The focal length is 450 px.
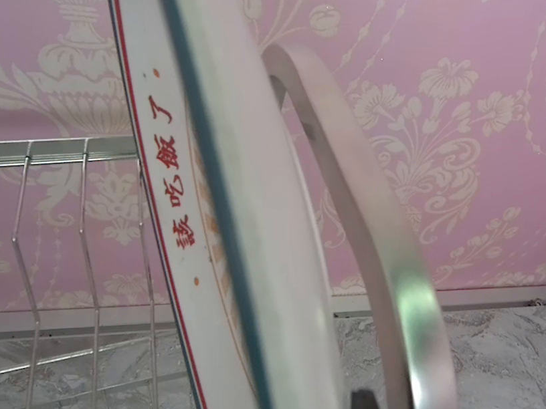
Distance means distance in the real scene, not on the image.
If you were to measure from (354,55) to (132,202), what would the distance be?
9.48 inches

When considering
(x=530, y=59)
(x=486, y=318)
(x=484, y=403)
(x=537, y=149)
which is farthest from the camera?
(x=486, y=318)

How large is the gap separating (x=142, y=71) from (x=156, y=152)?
0.113 feet

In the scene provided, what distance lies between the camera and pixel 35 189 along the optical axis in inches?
16.47

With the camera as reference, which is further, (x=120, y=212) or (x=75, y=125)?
(x=120, y=212)

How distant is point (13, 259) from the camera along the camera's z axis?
1.590 feet

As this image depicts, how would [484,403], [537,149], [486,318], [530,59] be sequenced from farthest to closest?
1. [486,318]
2. [484,403]
3. [537,149]
4. [530,59]

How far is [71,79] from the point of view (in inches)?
13.54

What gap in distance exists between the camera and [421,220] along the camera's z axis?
1.638ft

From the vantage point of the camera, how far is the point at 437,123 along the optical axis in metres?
0.40

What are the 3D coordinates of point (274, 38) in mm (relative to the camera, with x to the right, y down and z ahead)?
(3, -116, 327)

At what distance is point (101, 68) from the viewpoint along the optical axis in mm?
338

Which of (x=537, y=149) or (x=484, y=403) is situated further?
(x=484, y=403)

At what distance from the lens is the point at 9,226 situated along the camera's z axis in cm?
45.1

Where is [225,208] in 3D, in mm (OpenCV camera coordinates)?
(-6, 0, 61)

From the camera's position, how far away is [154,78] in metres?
0.18

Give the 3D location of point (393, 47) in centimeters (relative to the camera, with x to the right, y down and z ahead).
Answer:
(9.5, -11.6, 33.6)

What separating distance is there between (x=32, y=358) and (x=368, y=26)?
0.43 metres

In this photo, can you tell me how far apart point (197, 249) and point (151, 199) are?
3.4 cm

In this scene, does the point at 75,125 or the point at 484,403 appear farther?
the point at 484,403

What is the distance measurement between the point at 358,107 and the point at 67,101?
8.98 inches

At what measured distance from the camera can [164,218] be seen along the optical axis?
214 millimetres

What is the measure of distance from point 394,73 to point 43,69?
26.2cm
